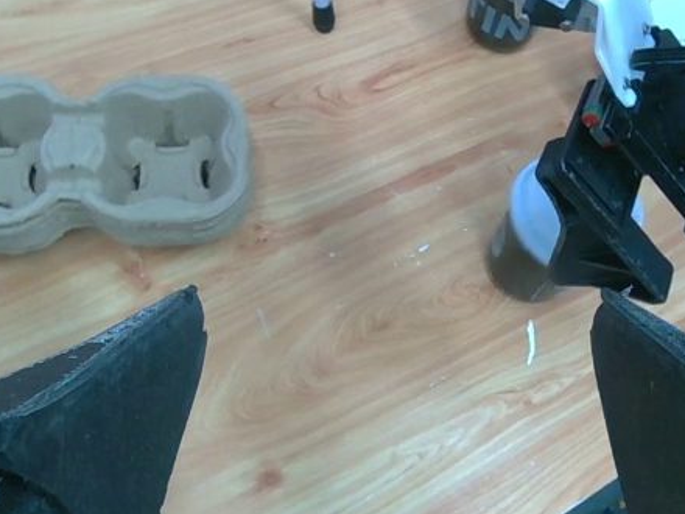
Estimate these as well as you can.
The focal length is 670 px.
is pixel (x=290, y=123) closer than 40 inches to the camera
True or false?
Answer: True.
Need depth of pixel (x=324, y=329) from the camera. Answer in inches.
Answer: 19.1
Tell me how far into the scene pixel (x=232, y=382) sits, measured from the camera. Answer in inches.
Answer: 18.3
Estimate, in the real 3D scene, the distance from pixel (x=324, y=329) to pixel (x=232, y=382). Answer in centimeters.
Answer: 7.2
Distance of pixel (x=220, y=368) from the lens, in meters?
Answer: 0.469
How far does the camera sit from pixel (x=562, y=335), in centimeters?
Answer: 49.8
